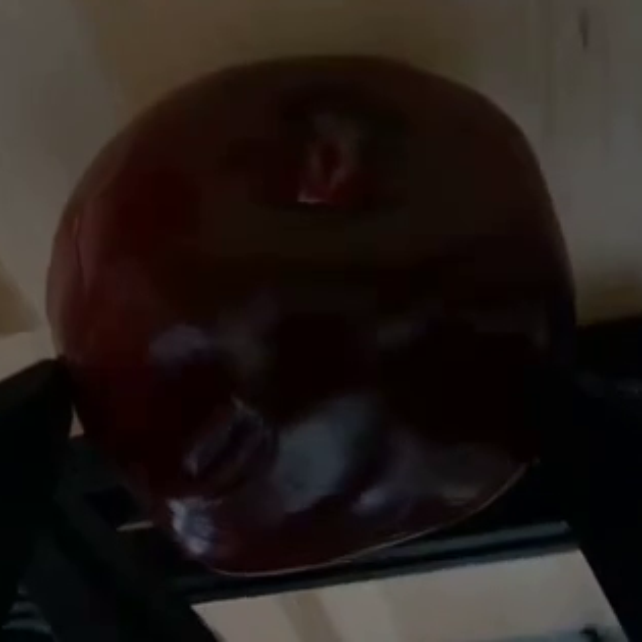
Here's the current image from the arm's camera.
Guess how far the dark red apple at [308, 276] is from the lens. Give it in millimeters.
88

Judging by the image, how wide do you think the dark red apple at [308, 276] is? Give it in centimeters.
7.8

